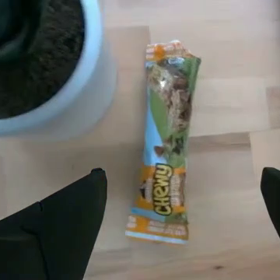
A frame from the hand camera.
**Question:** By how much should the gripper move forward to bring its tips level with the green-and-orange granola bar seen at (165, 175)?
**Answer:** 2.1 inches

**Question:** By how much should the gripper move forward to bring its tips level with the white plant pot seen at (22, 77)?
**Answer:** 0.7 inches

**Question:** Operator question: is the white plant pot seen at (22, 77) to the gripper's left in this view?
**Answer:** Yes

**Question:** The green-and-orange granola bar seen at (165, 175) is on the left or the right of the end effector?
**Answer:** Left

